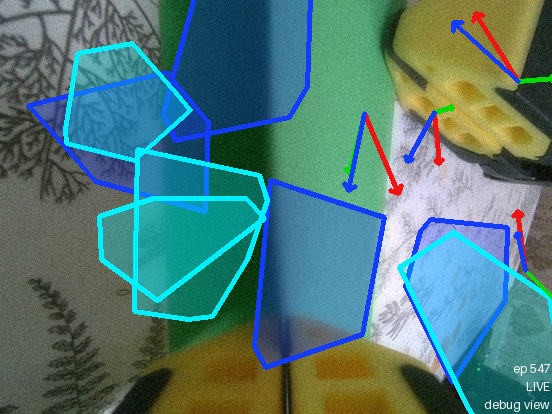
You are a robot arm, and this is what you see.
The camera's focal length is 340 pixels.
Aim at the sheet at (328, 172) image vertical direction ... up
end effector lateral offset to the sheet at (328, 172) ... 15 mm right
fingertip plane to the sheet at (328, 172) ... 39 mm
